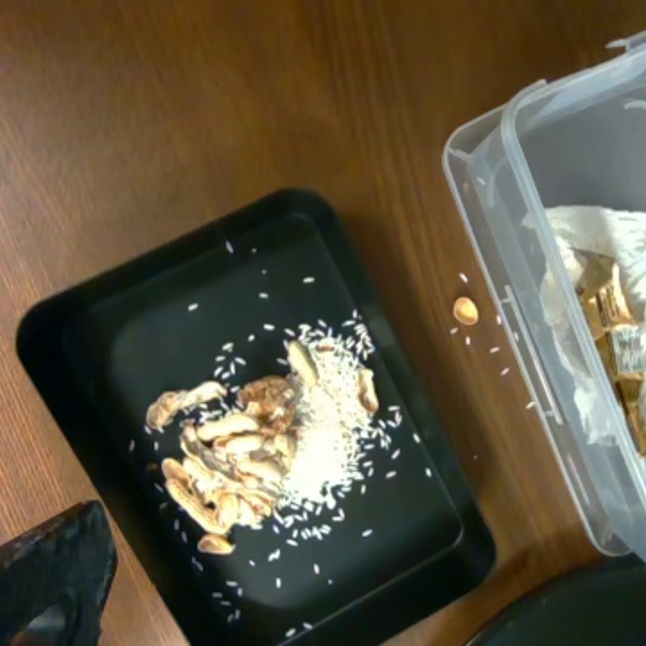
1. State the lateral offset of the shallow black tray at [121, 340] with respect to the gripper tips. [inches]
6.7 to the left
2. How far past the fingertips, in the pointing direction, is the shallow black tray at [121, 340]? [inches] Number only.
9.5
